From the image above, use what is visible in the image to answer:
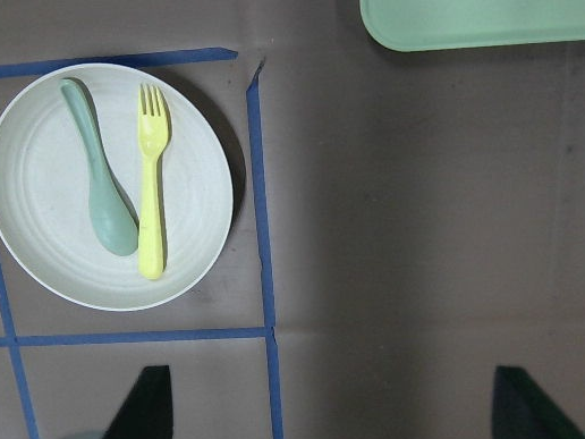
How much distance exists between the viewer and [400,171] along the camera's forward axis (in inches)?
16.74

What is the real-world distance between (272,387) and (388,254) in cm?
16.2

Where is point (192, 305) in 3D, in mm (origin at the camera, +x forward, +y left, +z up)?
(466, 89, -76)

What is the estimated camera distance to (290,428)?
49.3 cm

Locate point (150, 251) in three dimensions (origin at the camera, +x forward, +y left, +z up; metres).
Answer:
(0.435, 0.118, -0.026)

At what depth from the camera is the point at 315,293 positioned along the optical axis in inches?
17.96

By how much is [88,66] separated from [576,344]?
45.9cm

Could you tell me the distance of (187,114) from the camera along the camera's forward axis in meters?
0.408

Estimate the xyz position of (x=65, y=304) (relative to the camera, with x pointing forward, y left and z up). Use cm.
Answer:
(47.0, 20.5, -7.7)

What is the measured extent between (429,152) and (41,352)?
0.389 m

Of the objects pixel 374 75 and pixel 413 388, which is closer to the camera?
pixel 374 75

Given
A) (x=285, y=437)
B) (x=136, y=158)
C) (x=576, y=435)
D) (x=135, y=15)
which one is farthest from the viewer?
(x=285, y=437)

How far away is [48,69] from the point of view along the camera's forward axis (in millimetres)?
414

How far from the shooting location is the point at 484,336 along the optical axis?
461 millimetres

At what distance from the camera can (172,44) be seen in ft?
1.330

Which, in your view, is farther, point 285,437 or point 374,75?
point 285,437

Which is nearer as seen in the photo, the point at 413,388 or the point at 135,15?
the point at 135,15

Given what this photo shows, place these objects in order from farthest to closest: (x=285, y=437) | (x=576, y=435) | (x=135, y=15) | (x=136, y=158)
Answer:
(x=285, y=437) > (x=136, y=158) > (x=135, y=15) > (x=576, y=435)

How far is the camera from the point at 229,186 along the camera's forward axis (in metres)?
0.416

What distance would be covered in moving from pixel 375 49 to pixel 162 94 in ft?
0.549

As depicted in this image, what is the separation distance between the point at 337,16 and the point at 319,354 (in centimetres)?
28.4

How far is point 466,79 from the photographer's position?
0.405 metres

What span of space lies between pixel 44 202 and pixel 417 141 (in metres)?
0.313
